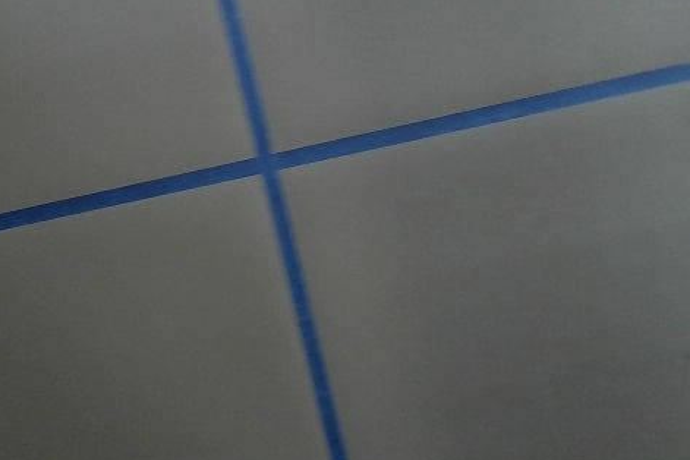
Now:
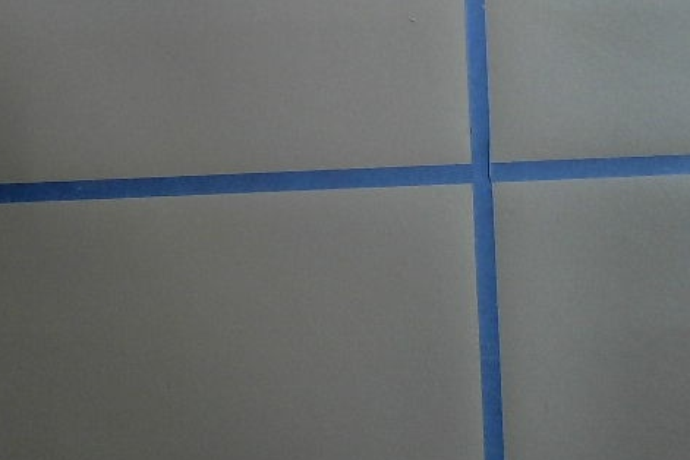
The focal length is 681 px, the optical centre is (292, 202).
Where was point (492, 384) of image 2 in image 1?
[309, 339]
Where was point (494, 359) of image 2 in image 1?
[307, 318]
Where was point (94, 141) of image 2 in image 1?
out of view
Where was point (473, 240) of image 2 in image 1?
[271, 222]
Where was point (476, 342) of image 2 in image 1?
[289, 306]
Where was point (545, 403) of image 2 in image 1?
[356, 347]
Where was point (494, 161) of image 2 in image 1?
[274, 152]
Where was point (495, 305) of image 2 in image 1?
[300, 273]
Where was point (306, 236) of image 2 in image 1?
[131, 243]
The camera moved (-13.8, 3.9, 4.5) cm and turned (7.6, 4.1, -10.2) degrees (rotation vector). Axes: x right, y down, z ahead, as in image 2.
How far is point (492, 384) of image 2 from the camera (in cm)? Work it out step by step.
In image 1: (309, 339)
Lens distortion: small
Corrected for the turn = (309, 339) rotated by (-7.6, -4.1, 10.2) degrees = (226, 433)
Parallax in x = 226 - 492 = -266 px
Pixels from centre = 226 - 292 = -66 px
Depth = (focal length * move right - pixels from centre * move ahead) / parallax = (681 * (-13.8) - (-66) * 4.5) / (-266) = (-9397.8 - (-297)) / (-266) = -9100.8 / (-266) = 34.2 cm
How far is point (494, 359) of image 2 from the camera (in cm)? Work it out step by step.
In image 1: (307, 318)
Lens distortion: small
Corrected for the turn = (307, 318) rotated by (-7.6, -4.1, 10.2) degrees = (228, 410)
Parallax in x = 228 - 494 = -266 px
Pixels from centre = 228 - 292 = -64 px
Depth = (focal length * move right - pixels from centre * move ahead) / parallax = (681 * (-13.8) - (-64) * 4.5) / (-266) = (-9397.8 - (-288)) / (-266) = -9109.8 / (-266) = 34.2 cm
